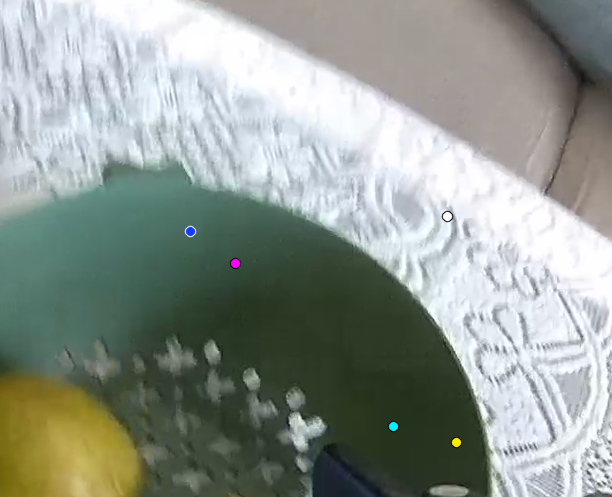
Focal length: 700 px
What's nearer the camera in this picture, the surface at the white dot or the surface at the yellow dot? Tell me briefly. Should be the surface at the yellow dot.
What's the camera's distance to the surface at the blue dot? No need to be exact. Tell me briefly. Its depth is about 11 in.
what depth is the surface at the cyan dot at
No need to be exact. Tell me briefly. About 10 in from the camera.
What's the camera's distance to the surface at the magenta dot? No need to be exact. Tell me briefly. I'd estimate 11 in.
